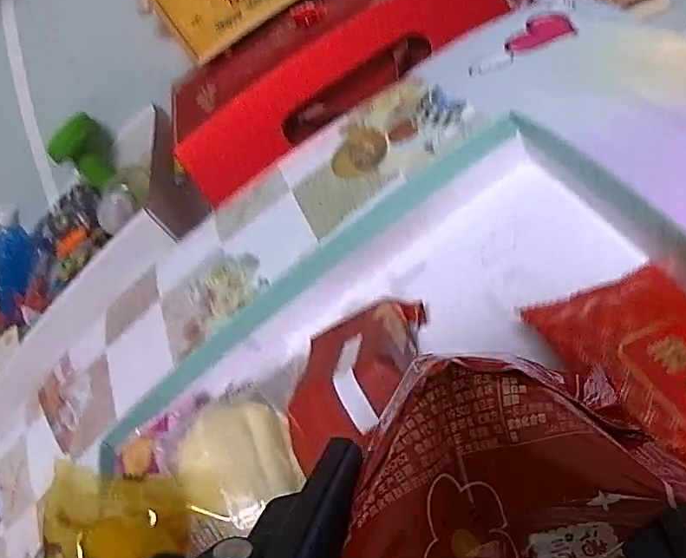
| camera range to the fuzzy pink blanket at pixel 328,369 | can't see any fuzzy pink blanket |
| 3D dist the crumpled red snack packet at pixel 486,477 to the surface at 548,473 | 0.4 in |
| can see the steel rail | N |
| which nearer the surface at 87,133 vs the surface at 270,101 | the surface at 270,101 |
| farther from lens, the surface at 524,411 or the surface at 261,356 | the surface at 261,356 |
